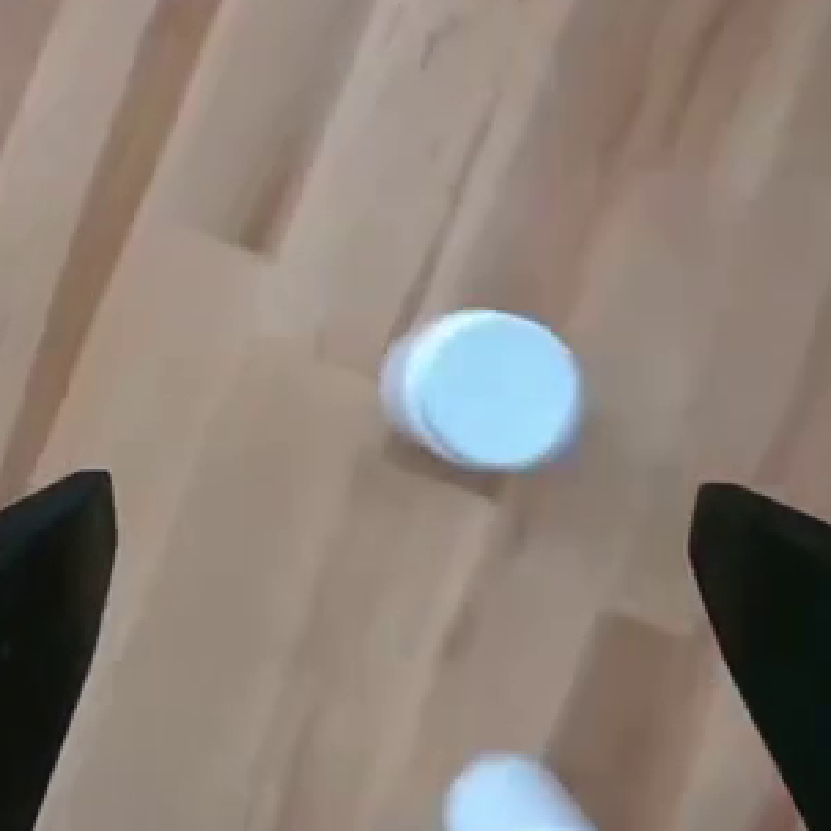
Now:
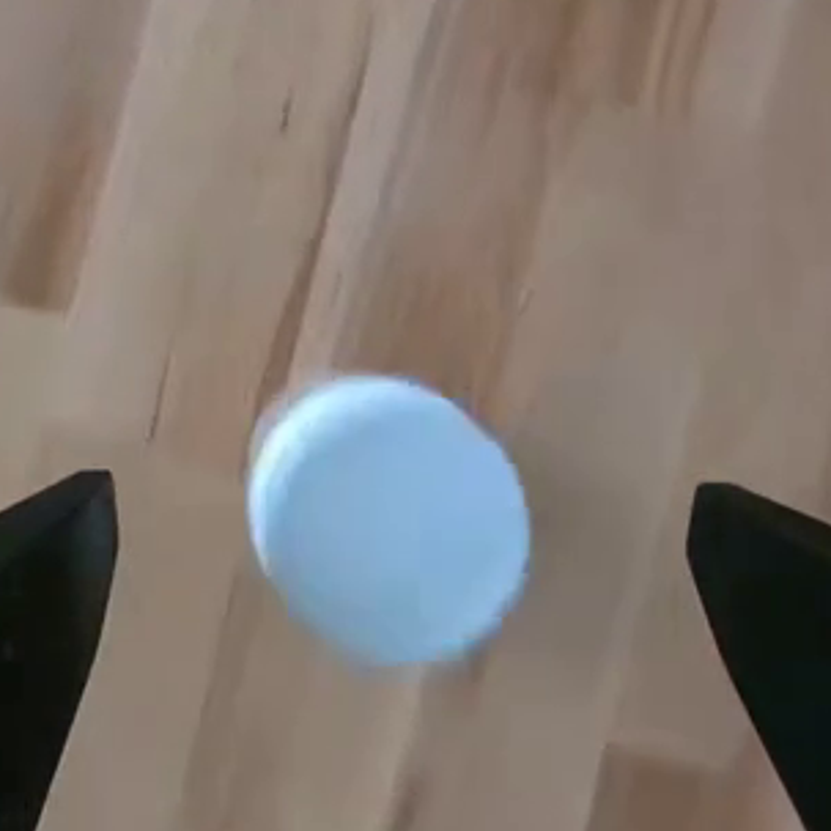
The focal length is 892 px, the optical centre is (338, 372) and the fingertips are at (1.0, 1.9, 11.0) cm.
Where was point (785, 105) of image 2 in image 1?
[776, 182]
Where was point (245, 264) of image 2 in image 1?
[396, 241]
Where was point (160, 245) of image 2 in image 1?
[341, 221]
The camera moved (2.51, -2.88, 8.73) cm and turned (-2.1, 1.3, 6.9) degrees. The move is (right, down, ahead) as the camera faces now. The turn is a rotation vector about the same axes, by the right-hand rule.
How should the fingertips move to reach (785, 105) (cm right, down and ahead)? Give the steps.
In image 1: (776, 182)
Lens distortion: small
Corrected for the turn = (776, 182) rotated by (2.1, -1.3, -6.9) degrees = (727, 100)
Shift in x = 727 - 785 = -58 px
Pixels from centre = 727 - 338 = 389 px
Depth = (focal length * move right - pixels from centre * move ahead) / shift = (892 * 2.51 - 389 * 8.73) / (-58) = (2238.92 - 3395.97) / (-58) = -1157.05 / (-58) = 19.9 cm
Right of the camera = (x - centre x) * depth / focal length = (785 - 338) * 19.9 / 892 = 10.0 cm
Down from the camera = (y - centre y) * depth / focal length = (105 - 372) * 19.9 / 892 = -6.0 cm
From the fingertips = (right, down, depth) - fingertips = (10.0, -6.0, 19.9) - (1.0, 1.9, 11.0) = (9.0, -7.9, 8.9) cm
Between the fingers? no
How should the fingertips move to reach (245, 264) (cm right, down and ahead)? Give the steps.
In image 1: (396, 241)
Lens distortion: small
Corrected for the turn = (396, 241) rotated by (2.1, -1.3, -6.9) degrees = (358, 203)
Shift in x = 358 - 245 = 113 px
Pixels from centre = 358 - 338 = 20 px
Depth = (focal length * move right - pixels from centre * move ahead) / shift = (892 * 2.51 - 20 * 8.73) / 113 = (2238.92 - 174.6) / 113 = 2064.32 / 113 = 18.3 cm
Right of the camera = (x - centre x) * depth / focal length = (245 - 338) * 18.3 / 892 = -1.9 cm
Down from the camera = (y - centre y) * depth / focal length = (264 - 372) * 18.3 / 892 = -2.2 cm
From the fingertips = (right, down, depth) - fingertips = (-1.9, -2.2, 18.3) - (1.0, 1.9, 11.0) = (-2.9, -4.1, 7.3) cm
Between the fingers? no
